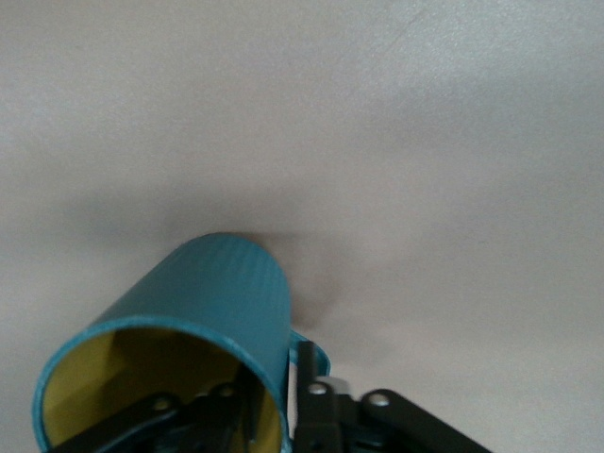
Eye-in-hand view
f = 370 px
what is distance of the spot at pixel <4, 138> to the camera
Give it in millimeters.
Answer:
181 millimeters
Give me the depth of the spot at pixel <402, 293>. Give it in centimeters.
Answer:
20 centimeters
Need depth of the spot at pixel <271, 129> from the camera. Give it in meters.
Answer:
0.18 meters
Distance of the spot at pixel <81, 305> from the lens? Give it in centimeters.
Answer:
21 centimeters
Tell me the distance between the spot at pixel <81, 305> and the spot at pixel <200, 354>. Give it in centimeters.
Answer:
8 centimeters
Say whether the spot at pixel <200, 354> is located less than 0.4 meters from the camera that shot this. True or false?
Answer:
True
